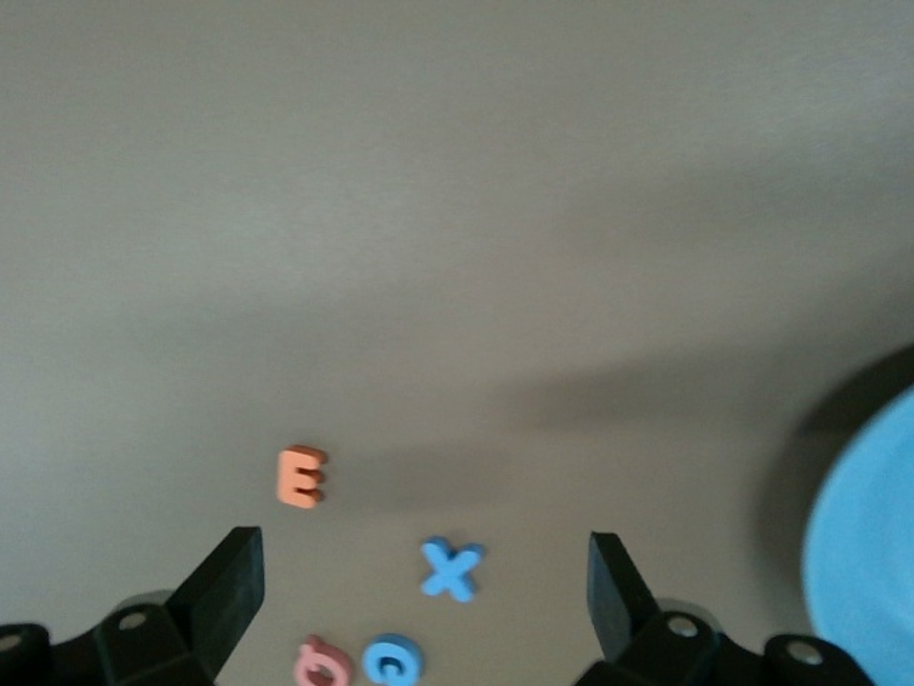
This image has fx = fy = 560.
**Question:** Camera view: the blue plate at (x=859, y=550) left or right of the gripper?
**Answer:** right

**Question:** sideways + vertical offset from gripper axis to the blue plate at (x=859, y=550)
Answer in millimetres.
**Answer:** 189 to the right; 35 down

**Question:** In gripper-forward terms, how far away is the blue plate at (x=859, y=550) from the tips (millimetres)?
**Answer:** 80

